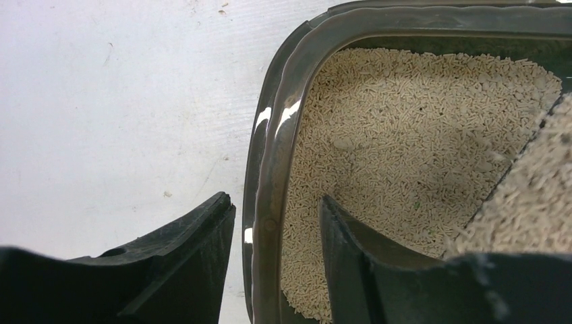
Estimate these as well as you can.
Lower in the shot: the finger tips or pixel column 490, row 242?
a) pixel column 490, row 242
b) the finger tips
a
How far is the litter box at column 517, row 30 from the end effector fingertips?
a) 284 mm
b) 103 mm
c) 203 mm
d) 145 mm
d
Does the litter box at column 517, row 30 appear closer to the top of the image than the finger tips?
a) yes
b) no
a
